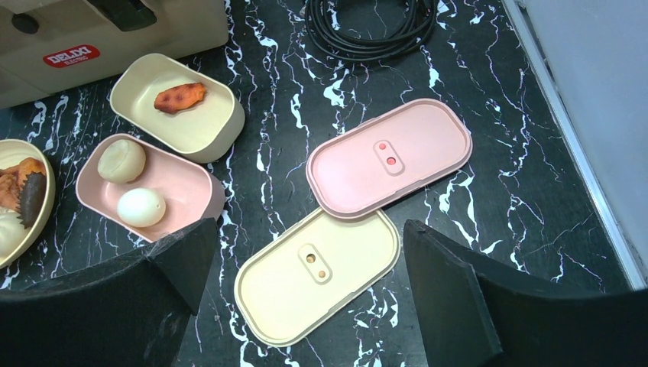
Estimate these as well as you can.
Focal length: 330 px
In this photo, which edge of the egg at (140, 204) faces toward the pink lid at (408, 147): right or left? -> Right
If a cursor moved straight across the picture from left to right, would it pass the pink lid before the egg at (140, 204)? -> No
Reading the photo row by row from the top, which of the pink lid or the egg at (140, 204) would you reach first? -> The pink lid
